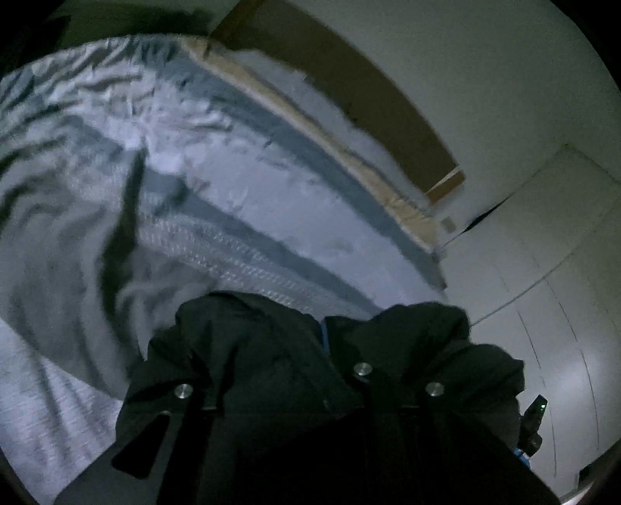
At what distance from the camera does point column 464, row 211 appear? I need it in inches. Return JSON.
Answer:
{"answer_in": 63.2}
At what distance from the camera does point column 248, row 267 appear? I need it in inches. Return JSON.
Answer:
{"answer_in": 10.8}
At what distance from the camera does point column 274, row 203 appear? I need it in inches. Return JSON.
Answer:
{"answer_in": 15.2}
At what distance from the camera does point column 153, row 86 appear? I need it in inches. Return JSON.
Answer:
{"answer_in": 12.6}
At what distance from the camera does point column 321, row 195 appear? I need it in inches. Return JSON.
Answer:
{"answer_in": 21.6}
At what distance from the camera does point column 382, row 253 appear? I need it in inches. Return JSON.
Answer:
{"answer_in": 24.7}
